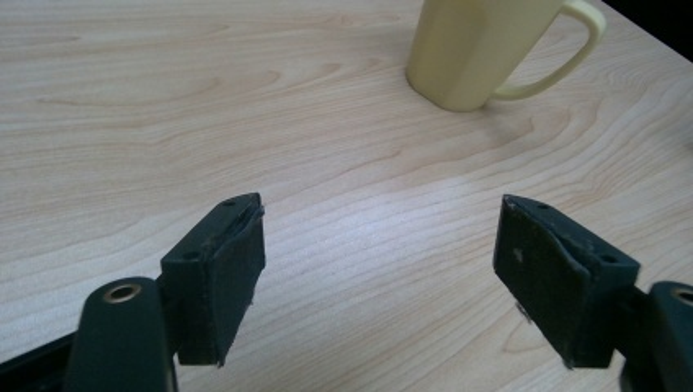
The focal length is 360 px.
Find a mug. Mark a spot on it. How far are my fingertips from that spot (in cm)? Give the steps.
Where the fingertips would meet: at (378, 216), depth ≈ 11.2 cm
Mug: at (478, 36), depth ≈ 22.0 cm
Forward = object depth - fingertip depth = 22.0 - 11.2 = 10.8 cm
Right of the fingertips ≈ 7.3 cm
Down from the fingertips ≈ -10.6 cm
Total distance = √(forward² + right² + down²) = √(10.8² + 7.3² + (-10.6)²) = 16.8 cm
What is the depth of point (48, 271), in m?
0.149
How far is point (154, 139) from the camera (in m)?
0.199
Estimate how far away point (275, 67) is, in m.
0.258
